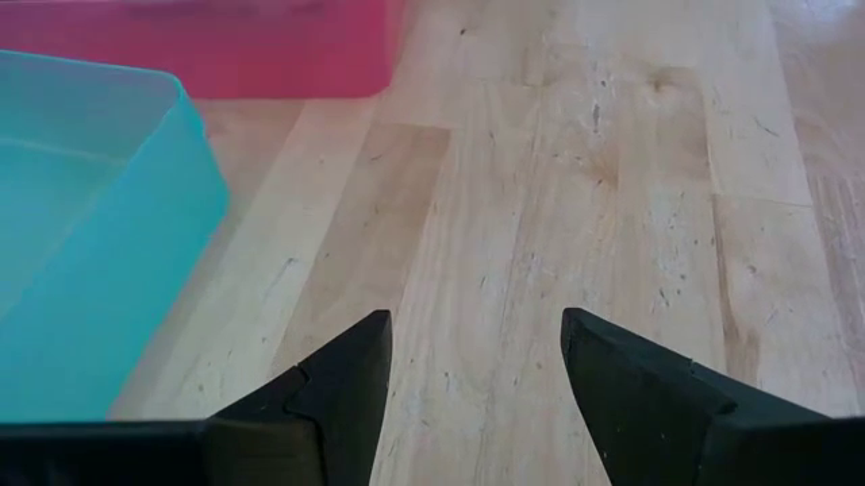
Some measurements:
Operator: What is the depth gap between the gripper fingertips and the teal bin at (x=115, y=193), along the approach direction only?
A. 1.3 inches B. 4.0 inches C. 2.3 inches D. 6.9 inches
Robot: C. 2.3 inches
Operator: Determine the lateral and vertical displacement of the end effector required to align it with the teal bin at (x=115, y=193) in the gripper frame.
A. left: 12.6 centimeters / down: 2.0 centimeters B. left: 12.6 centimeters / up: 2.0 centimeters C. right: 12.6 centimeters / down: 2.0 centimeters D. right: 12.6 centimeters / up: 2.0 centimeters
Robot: B. left: 12.6 centimeters / up: 2.0 centimeters
